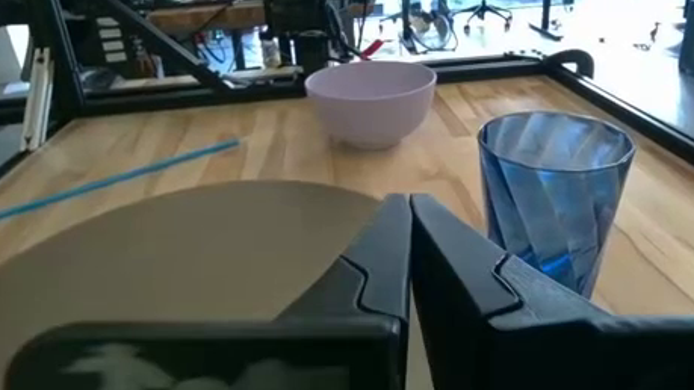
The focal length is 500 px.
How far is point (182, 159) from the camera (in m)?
0.566
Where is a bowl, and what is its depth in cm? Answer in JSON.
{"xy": [365, 123], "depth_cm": 51.0}
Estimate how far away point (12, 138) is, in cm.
66.8
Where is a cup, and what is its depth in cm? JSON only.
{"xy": [557, 154], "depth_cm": 31.4}
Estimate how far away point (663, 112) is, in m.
2.653
